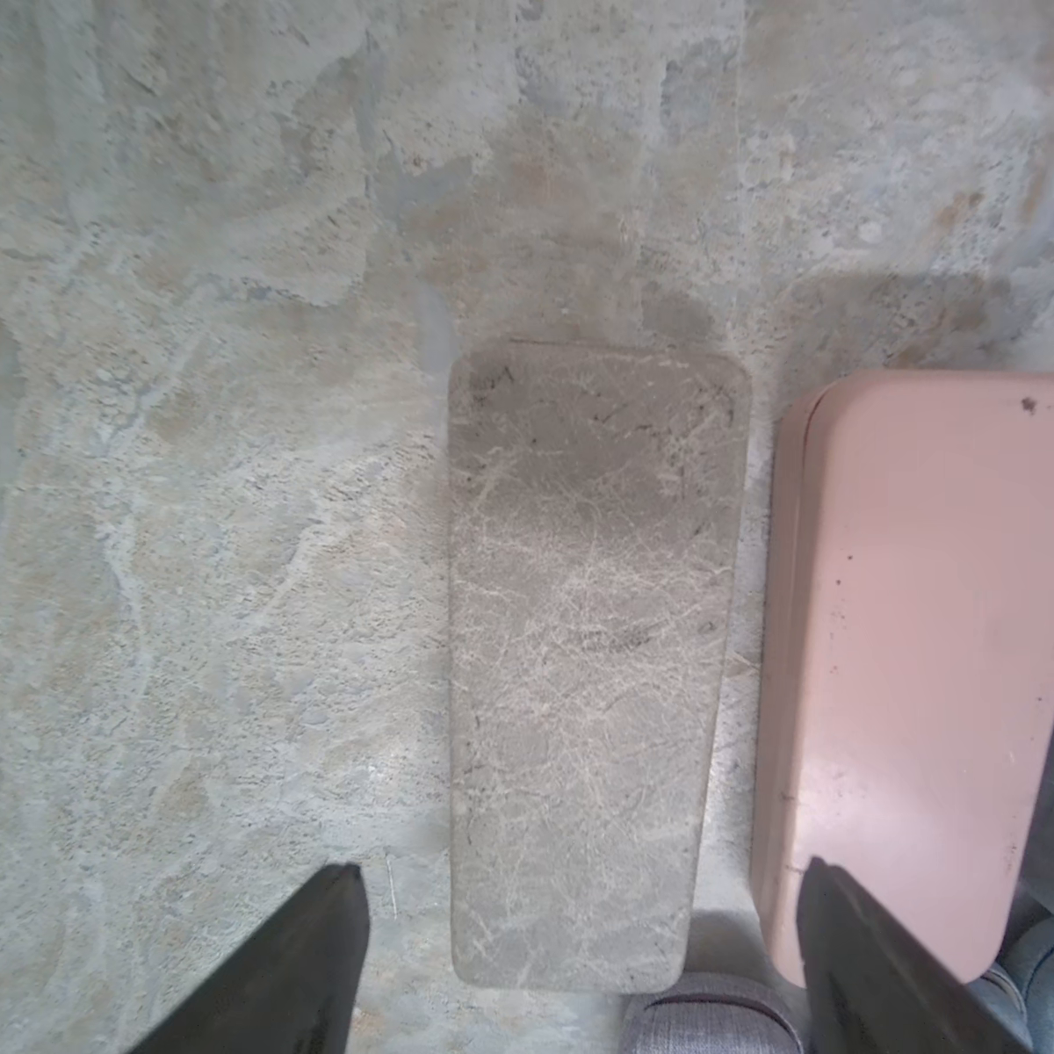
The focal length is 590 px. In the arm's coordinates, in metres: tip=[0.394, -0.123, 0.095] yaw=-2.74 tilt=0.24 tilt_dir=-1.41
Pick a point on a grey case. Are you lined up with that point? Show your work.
Grey case: at (588, 674)
Going straight down, the gripper lands at: (573, 726)
Error right in the picture ≈ 0.003 m
Error up in the picture ≈ 0.013 m
Picture right, in the arm's axes = (cos(yaw), sin(yaw)) = (cos(-2.74), sin(-2.74)) = (-0.920, -0.391)
Picture up, in the arm's axes = (-sin(yaw), cos(yaw)) = (0.391, -0.920)
Move = error right × picture right + error up × picture up = 0.003 × (-0.920, -0.391) + 0.013 × (0.391, -0.920) = (0.002, -0.013) m
Target = tip + move = (0.394, -0.123) + (0.002, -0.013) = (0.396, -0.136) m
Length of the move = √(0.002² + (-0.013)²) = 0.013 m
Lined up (within 0.02 m)? 0.013 < 0.02, so yes
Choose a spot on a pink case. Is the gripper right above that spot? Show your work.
Pink case: at (926, 656)
Going straight down, the gripper lands at: (573, 726)
Error right in the picture ≈ 0.080 m
Error up in the picture ≈ 0.017 m
Picture right, in the arm's axes = (cos(yaw), sin(yaw)) = (cos(-2.74), sin(-2.74)) = (-0.920, -0.391)
Picture up, in the arm's axes = (-sin(yaw), cos(yaw)) = (0.391, -0.920)
Move = error right × picture right + error up × picture up = 0.080 × (-0.920, -0.391) + 0.017 × (0.391, -0.920) = (-0.067, -0.047) m
Target = tip + move = (0.394, -0.123) + (-0.067, -0.047) = (0.327, -0.170) m
Length of the move = √((-0.067)² + (-0.047)²) = 0.082 m
Lined up (within 0.02 m)? 0.082 ≥ 0.02, so no
